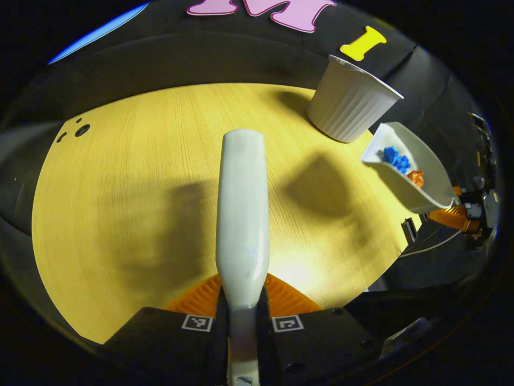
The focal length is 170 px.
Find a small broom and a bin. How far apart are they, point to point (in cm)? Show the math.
Small broom: at (242, 215), depth ≈ 11.1 cm
Bin: at (350, 102), depth ≈ 25.4 cm
Gap across the image ≈ 33.3 cm
Depth gap = 25.4 − 11.1 = 14.3 cm
Distance = √(gap across the image² + depth gap²) = √(33.3² + 14.3²) = 36.2 cm
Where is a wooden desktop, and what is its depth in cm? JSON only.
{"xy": [123, 203], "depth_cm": 22.8}
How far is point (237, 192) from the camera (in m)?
0.117
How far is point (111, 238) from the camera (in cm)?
20.2
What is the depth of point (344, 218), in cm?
26.8
